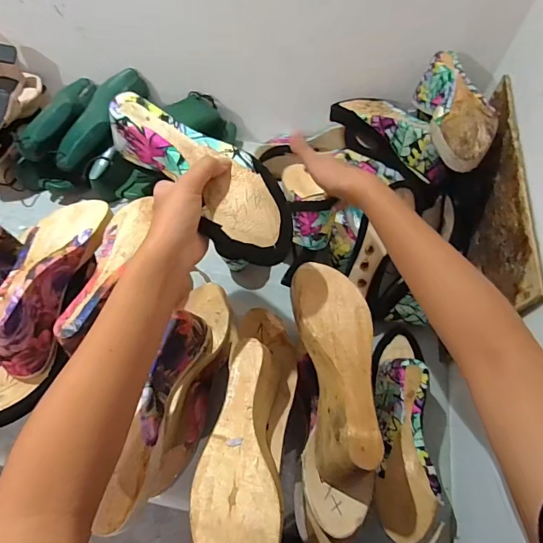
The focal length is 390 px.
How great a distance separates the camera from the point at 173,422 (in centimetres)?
41.2

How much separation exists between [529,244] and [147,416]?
1.473ft

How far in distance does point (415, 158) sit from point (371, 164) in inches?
2.78

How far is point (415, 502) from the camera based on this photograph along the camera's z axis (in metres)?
0.45

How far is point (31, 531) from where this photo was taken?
0.25 m

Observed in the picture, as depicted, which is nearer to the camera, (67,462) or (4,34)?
(67,462)

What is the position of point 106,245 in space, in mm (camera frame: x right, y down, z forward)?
(-200, -32, 471)

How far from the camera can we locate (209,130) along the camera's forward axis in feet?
2.66

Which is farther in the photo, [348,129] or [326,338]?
[348,129]

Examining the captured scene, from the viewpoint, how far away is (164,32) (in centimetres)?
75.4

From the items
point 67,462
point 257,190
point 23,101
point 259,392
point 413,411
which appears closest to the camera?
point 67,462

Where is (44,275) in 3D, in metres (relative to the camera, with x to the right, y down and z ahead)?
(-0.268, 0.004, 0.461)

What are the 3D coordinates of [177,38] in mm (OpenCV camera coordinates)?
(-187, -464, 764)

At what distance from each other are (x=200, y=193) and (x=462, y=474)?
1.642 ft

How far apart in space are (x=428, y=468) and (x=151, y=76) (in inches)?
32.86

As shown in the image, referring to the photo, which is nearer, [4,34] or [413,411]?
[413,411]

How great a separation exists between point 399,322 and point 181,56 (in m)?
0.67

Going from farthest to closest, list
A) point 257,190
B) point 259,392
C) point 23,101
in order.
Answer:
1. point 23,101
2. point 259,392
3. point 257,190

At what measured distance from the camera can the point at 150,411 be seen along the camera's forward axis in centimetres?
38.4

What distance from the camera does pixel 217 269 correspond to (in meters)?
0.70

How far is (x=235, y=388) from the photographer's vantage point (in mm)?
395

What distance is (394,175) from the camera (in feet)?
1.92

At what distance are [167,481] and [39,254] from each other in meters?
0.31
